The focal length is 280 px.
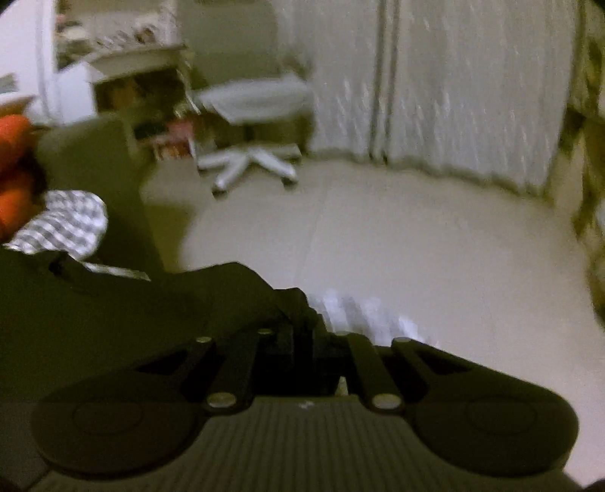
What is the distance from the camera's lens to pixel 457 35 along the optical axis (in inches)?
38.10

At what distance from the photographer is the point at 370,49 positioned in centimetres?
116.1

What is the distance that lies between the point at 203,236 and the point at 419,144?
123.1 centimetres

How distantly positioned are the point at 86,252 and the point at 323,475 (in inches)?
21.40

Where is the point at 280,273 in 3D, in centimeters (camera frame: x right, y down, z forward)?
(-7.4, 6.7, 89.0)

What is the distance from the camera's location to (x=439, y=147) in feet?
4.53

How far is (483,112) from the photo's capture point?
1.19 m

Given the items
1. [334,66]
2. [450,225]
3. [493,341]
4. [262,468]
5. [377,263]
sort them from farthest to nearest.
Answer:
[334,66], [450,225], [377,263], [493,341], [262,468]

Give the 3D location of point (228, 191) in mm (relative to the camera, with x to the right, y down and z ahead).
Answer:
(-361, -288, 1292)

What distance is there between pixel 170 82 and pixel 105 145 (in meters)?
1.27

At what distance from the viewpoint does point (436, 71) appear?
1.13 meters

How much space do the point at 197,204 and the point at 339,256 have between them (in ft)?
2.27

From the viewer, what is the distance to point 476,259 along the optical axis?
93.7 centimetres

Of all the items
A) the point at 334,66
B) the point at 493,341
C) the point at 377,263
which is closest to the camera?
the point at 493,341

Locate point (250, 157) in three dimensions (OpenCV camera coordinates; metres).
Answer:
(-0.265, -0.468, 1.328)

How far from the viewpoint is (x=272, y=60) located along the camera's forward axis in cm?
121.6

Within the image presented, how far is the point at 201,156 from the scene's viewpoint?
1.58 meters

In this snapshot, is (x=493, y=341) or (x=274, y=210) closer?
(x=493, y=341)

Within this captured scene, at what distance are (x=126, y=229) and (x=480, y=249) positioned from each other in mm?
1211

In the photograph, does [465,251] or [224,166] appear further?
[224,166]

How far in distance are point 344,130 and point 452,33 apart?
86.9 centimetres

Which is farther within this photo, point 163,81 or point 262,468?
point 163,81

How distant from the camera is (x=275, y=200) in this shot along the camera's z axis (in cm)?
122.3
